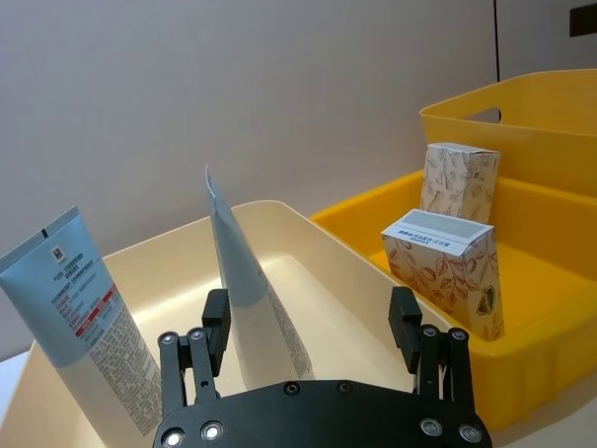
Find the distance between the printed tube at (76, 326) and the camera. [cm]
20.3 cm.
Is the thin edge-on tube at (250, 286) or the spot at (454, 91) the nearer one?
The thin edge-on tube at (250, 286).
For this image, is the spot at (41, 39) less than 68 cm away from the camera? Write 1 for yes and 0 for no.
1
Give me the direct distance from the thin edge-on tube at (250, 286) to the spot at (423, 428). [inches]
4.7 in.
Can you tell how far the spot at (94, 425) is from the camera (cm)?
22.5 cm.
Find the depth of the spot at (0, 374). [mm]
416 mm.
